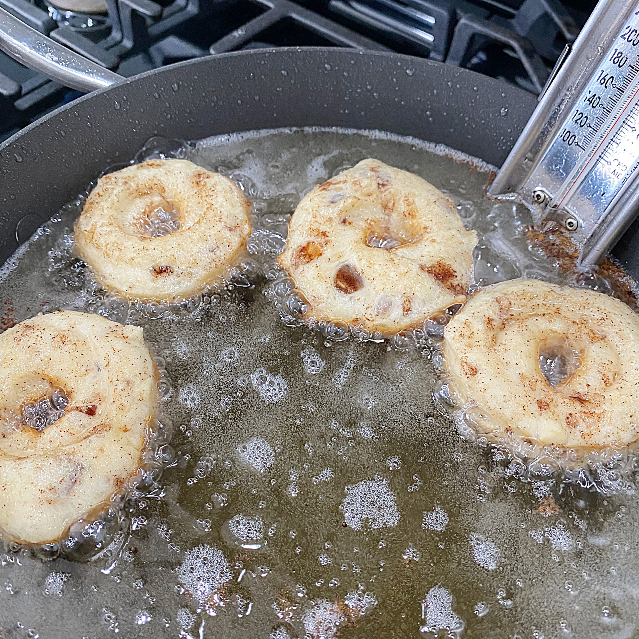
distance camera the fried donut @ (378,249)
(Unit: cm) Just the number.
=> 39.3
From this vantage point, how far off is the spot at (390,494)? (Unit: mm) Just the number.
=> 360
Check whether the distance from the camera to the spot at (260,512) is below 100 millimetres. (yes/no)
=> no
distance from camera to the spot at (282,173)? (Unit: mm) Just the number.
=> 446
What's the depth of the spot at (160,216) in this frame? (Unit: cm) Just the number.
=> 42.3
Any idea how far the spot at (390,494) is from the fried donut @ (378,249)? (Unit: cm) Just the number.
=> 10.4
